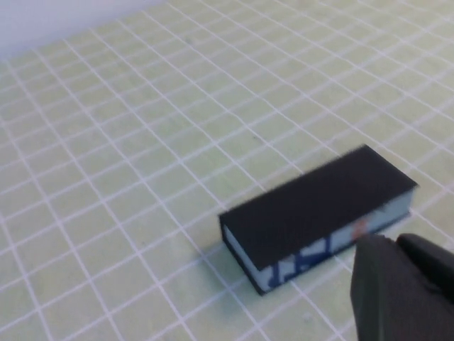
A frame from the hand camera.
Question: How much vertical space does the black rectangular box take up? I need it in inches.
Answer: It stands 1.4 in high.

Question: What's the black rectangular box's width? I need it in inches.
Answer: 3.0 in

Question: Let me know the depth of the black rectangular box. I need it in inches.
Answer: Approximately 14.1 in.

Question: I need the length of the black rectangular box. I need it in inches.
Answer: Approximately 6.7 in.

